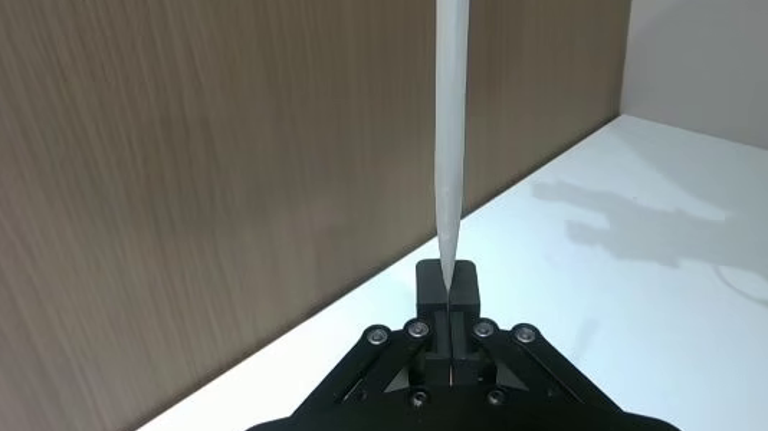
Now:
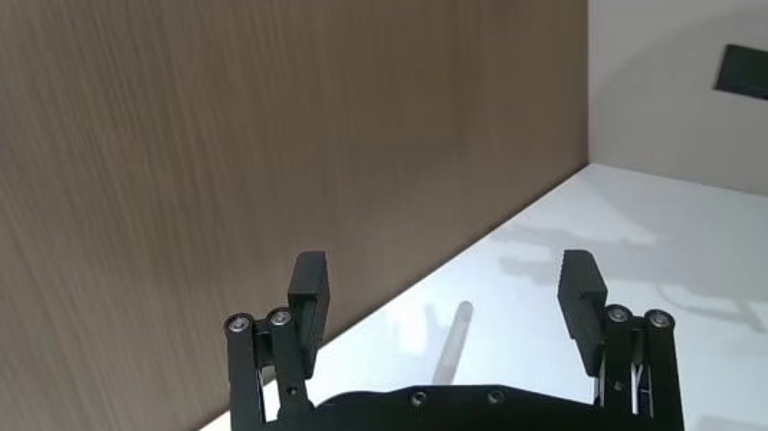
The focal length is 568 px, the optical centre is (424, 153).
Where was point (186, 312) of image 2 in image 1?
[172, 267]
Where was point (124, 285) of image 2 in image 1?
[96, 234]
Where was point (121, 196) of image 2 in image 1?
[92, 126]
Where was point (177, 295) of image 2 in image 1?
[162, 247]
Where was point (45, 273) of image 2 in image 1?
out of view
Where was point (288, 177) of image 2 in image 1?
[297, 113]
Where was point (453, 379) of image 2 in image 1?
hidden
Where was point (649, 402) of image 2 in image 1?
on the gripper
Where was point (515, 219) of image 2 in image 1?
[541, 172]
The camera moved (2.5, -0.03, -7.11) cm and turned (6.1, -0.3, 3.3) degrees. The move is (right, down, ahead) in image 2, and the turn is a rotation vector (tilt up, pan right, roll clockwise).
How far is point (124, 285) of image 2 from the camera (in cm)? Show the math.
Same point in image 1: (96, 234)
Lens distortion: small
With the camera's turn undone = (96, 234) rotated by (-6.1, 0.3, -3.3) degrees = (100, 316)
Shift in y = 316 - 285 = 31 px
Pixels from centre = 316 - 153 = 163 px
Depth = (focal length · move down - pixels from centre · move ahead) / shift = (568 · (-0.03) - 163 · (-7.11)) / 31 = (-17.04 - (-1158.93)) / 31 = 1141.89 / 31 = 36.8 cm
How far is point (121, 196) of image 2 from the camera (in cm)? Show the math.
Same point in image 1: (92, 126)
Lens distortion: small
With the camera's turn undone = (92, 126) rotated by (-6.1, 0.3, -3.3) degrees = (96, 206)
Shift in x = 96 - 121 = -25 px
Pixels from centre = 96 - 424 = -328 px
Depth = (focal length · move right - pixels from centre · move ahead) / shift = (568 · 2.5 - (-328) · (-7.11)) / (-25) = (1420 - 2332.08) / (-25) = -912.08 / (-25) = 36.5 cm
